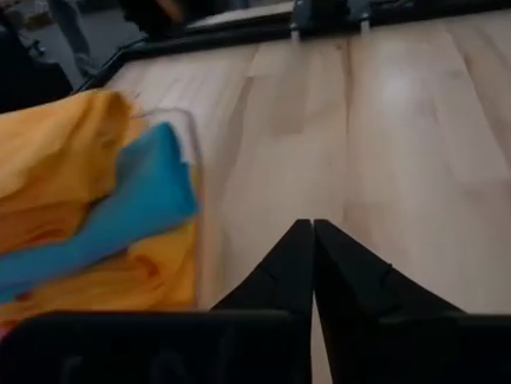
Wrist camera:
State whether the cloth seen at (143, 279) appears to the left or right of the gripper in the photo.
left
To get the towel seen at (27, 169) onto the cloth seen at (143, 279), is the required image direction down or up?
down
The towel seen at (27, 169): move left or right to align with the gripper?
right
